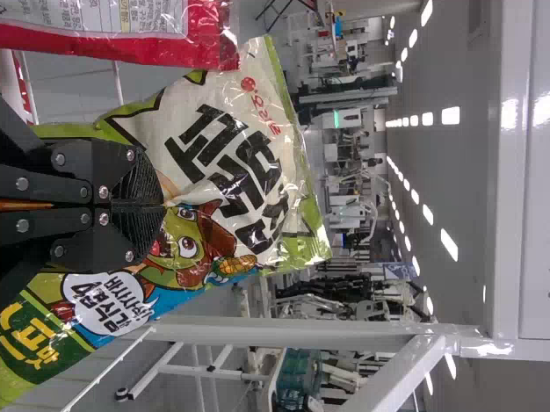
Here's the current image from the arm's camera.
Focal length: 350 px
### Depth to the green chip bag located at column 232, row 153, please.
It's about 21.8 centimetres away.

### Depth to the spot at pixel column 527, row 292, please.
It's about 20.6 centimetres away.

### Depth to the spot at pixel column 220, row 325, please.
It's about 26.0 centimetres away.

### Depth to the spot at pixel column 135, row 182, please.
It's about 15.1 centimetres away.

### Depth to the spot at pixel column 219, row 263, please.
It's about 22.8 centimetres away.

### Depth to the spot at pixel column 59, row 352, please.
It's about 19.3 centimetres away.

